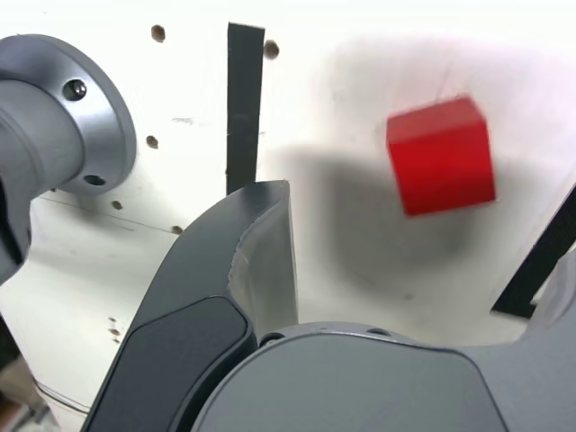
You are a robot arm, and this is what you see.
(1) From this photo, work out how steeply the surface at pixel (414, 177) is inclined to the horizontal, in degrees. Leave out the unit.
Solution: 0
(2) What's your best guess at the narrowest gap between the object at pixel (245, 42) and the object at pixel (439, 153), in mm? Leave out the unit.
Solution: 70
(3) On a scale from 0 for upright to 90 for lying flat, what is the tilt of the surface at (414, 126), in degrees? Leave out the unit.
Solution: 0
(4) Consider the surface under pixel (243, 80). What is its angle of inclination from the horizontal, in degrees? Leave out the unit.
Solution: 0
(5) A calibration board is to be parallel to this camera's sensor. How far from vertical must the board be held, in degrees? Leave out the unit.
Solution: 54
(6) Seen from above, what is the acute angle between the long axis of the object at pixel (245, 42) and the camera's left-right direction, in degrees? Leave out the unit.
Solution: 84
